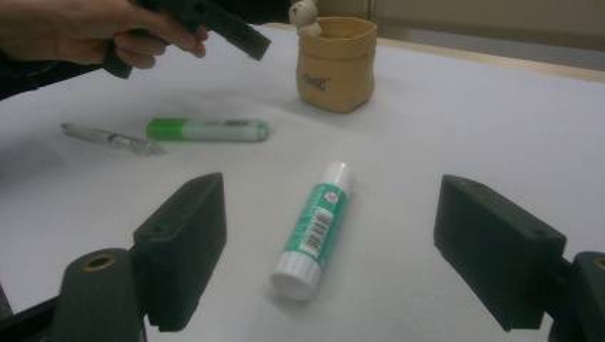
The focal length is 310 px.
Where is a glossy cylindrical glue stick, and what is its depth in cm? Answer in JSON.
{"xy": [294, 277], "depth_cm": 15.9}
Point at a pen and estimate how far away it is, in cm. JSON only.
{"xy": [141, 146], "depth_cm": 30.0}
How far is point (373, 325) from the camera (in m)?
0.161
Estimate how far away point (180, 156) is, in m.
0.290
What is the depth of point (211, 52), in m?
0.516
